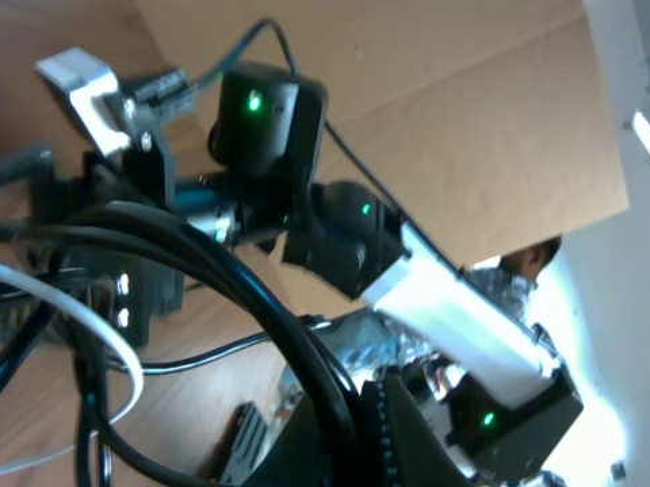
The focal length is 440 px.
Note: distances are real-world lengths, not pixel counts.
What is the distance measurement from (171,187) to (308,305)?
32.33 inches

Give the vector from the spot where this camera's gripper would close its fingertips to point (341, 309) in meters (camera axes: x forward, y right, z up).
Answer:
(0.964, 0.036, -0.124)

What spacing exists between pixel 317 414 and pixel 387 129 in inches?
34.03

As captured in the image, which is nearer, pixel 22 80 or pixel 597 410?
pixel 22 80

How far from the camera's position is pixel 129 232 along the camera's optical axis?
0.322 ft

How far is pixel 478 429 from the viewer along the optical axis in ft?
1.256

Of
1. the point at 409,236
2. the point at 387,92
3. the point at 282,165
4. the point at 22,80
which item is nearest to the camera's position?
the point at 282,165

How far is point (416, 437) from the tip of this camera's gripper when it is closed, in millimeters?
30

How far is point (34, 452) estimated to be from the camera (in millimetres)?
418

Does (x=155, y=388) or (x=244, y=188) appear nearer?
(x=244, y=188)

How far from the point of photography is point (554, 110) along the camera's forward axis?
839 mm

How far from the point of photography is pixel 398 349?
1901 millimetres

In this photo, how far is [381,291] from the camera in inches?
12.61

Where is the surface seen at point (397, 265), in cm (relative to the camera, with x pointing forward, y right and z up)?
(30.9, 5.2, -1.6)

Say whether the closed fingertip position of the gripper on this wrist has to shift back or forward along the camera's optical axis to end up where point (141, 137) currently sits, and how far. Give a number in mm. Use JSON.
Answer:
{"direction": "forward", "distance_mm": 148}

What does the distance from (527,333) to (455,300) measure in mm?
82

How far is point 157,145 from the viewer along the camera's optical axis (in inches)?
9.85

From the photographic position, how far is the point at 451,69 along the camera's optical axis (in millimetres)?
833

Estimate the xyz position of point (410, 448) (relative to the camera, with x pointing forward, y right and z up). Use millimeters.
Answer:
(63, 13, -30)

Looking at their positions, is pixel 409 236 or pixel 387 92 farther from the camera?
pixel 387 92

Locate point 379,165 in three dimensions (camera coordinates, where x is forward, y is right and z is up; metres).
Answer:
(0.919, 0.117, 0.163)

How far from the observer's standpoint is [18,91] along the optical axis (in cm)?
54.4

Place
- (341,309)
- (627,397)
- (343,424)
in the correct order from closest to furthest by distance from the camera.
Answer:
(343,424) → (341,309) → (627,397)

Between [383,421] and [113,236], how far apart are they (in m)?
0.069

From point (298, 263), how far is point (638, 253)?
13.734ft

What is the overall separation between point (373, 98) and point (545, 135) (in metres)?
0.357

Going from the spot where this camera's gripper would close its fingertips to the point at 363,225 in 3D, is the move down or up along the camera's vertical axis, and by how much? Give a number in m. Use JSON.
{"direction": "up", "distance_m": 0.046}
